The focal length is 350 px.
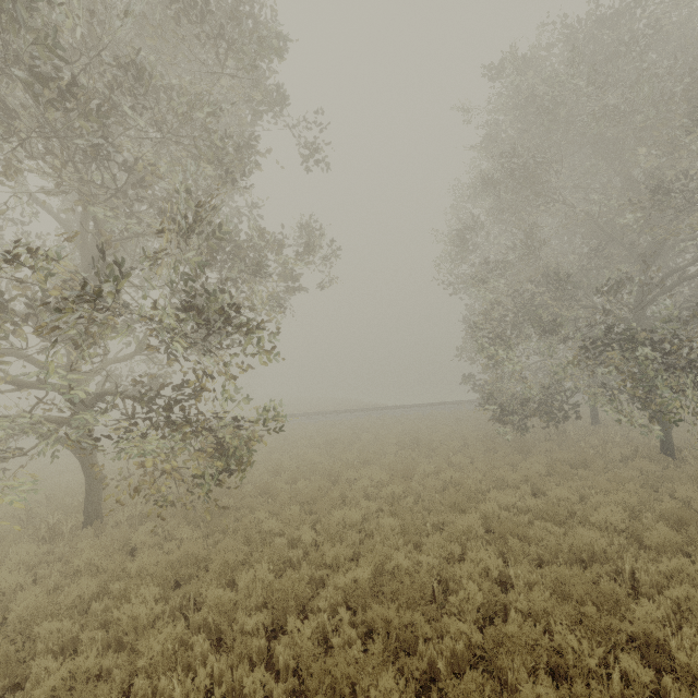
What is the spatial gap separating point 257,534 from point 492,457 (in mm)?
9225

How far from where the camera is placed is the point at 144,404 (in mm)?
7770

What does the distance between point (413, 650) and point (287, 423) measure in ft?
74.2

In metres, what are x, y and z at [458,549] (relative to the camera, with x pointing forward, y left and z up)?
(6.77, -2.13, -3.88)

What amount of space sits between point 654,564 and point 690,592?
2.02 feet

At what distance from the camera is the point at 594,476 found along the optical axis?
10953 mm

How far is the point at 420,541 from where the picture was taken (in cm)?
769

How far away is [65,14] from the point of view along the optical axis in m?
4.88

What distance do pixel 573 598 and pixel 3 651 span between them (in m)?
8.25

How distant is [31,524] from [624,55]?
21.6 meters

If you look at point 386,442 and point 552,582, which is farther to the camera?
point 386,442

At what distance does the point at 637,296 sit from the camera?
41.6 ft

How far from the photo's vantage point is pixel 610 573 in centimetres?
611

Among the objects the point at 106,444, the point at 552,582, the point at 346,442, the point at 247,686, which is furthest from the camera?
the point at 106,444

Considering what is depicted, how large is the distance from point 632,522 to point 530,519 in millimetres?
1953

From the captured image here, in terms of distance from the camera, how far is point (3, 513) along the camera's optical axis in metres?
10.3

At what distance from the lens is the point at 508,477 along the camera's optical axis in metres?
10.9

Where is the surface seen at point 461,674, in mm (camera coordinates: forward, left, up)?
(4359, -1410, -4066)

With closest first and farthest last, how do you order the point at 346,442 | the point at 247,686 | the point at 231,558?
the point at 247,686 → the point at 231,558 → the point at 346,442

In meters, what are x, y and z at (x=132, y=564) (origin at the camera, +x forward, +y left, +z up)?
(6.95, 4.31, -4.29)

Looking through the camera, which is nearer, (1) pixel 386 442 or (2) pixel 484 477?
(2) pixel 484 477

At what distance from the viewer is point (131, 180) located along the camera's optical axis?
8.86 metres

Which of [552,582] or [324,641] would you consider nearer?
[324,641]
